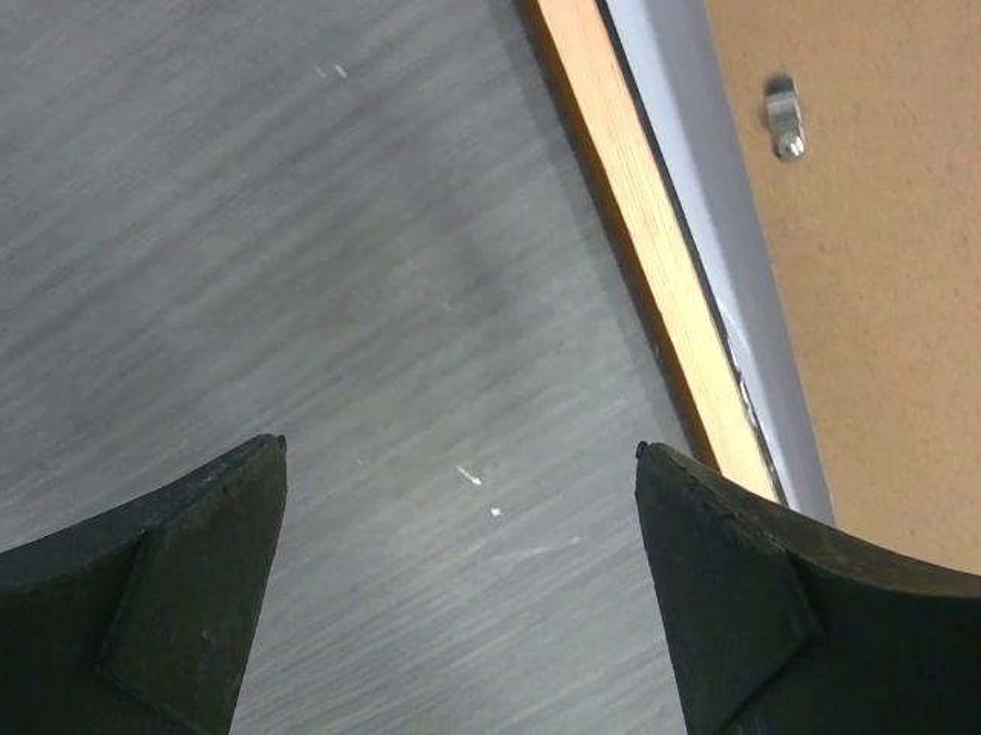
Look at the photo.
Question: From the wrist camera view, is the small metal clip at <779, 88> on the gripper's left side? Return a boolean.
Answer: False

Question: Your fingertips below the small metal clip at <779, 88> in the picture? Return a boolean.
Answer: True

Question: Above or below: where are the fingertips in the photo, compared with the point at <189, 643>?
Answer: Above

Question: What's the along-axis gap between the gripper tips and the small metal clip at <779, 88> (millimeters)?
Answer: 123

